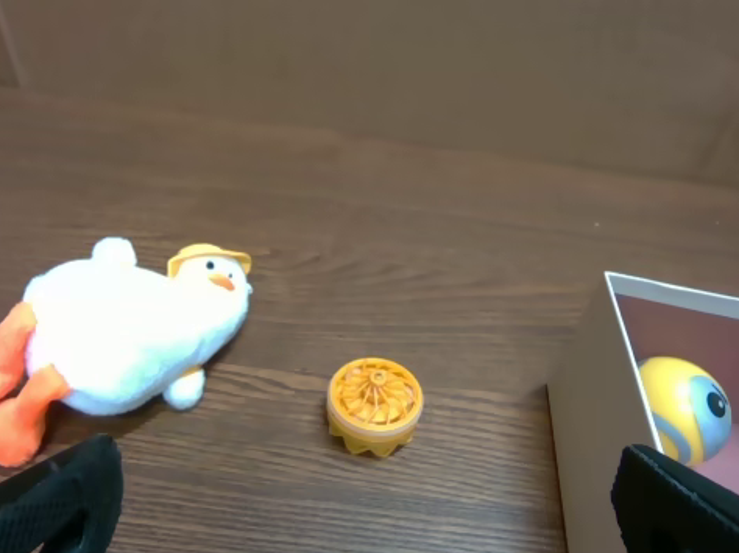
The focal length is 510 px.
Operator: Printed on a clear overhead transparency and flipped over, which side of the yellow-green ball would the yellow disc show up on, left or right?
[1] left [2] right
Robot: [2]
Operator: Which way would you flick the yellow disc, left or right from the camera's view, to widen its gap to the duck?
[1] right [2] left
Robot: [1]
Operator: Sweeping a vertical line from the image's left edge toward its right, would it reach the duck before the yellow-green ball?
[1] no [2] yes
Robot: [2]
